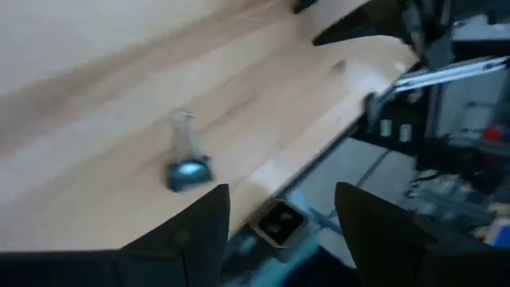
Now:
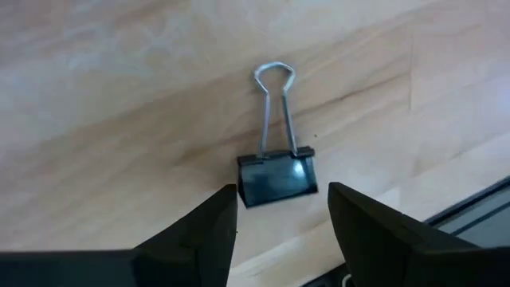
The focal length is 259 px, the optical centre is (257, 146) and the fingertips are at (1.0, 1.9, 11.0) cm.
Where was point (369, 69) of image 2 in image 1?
[233, 100]
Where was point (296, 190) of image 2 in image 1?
[203, 179]
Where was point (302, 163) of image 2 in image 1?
[202, 165]
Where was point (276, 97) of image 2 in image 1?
[184, 130]
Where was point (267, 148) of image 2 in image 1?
[184, 157]
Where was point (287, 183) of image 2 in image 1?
[196, 176]
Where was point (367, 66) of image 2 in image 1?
[231, 99]
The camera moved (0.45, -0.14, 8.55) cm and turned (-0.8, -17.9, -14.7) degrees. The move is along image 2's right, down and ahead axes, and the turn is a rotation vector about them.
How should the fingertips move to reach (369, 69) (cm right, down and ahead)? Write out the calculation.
In image 1: (233, 100)
Lens distortion: small
With the camera's turn undone = (233, 100) rotated by (0.8, 17.9, 14.7) degrees = (328, 101)
Shift in x = 328 − 369 = -41 px
Pixels from centre = 328 − 257 = 71 px
Depth = (focal length × move right − pixels from centre × move ahead) ÷ shift = (259 × 0.45 − 71 × 8.55) ÷ (-41) = (116.55 − 607.05) ÷ (-41) = -490.5 ÷ (-41) = 12.0 cm
Right of the camera = (x − centre x) × depth ÷ focal length = (369 − 257) × 12.0 ÷ 259 = 5.2 cm
Down from the camera = (y − centre y) × depth ÷ focal length = (69 − 146) × 12.0 ÷ 259 = -3.6 cm
Offset = (right, down, depth) − fingertips = (5.2, -3.6, 12.0) − (1.0, 1.9, 11.0) = (4.2, -5.5, 1.0) cm
Between the fingers? no
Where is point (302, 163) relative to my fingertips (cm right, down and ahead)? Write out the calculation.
In image 1: (202, 165)
Lens distortion: small, but the point shifts too little to triangulate reliably
Depth ≈ 11.1 cm
Right of the camera = (x − centre x) × depth ÷ focal length = (302 − 257) × 11.1 ÷ 259 = 1.9 cm
Down from the camera = (y − centre y) × depth ÷ focal length = (163 − 146) × 11.1 ÷ 259 = 0.7 cm
Offset = (right, down, depth) − fingertips = (1.9, 0.7, 11.1) − (1.0, 1.9, 11.0) = (0.9, -1.2, 0.1) cm
Between the fingers? maybe
